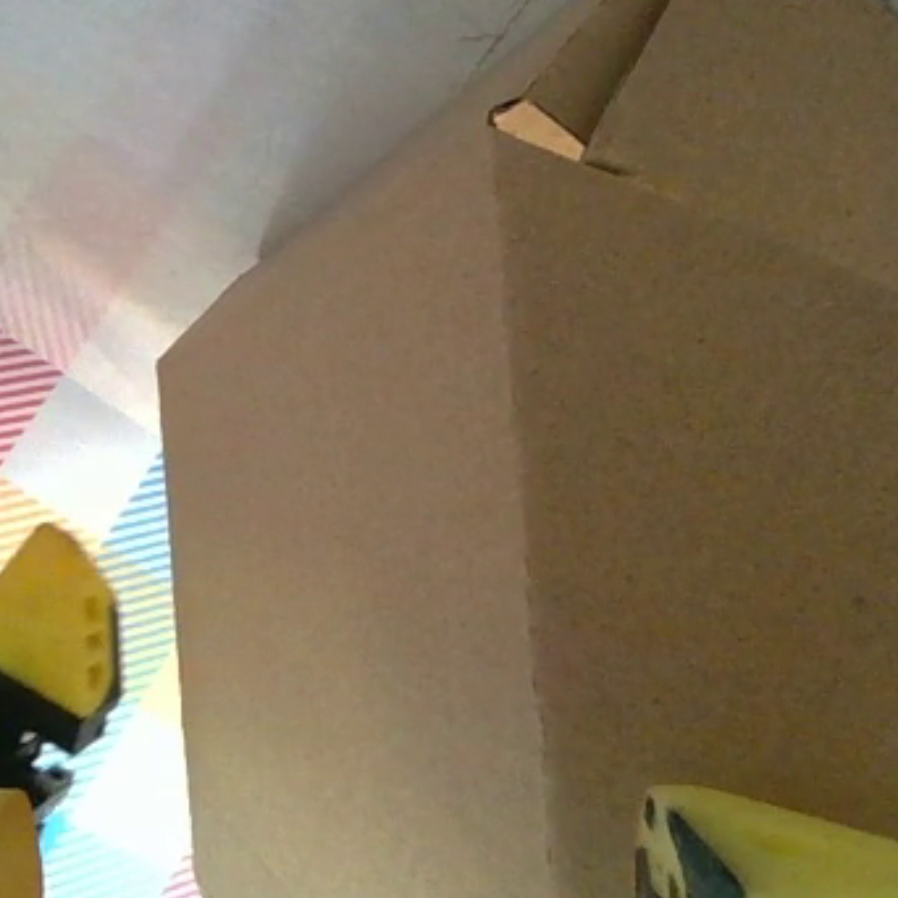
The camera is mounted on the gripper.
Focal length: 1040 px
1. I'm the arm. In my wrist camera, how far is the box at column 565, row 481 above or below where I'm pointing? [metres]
Up by 0.026 metres.
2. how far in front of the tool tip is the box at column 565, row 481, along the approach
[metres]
Around 0.020 metres.
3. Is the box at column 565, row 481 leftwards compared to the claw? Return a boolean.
False
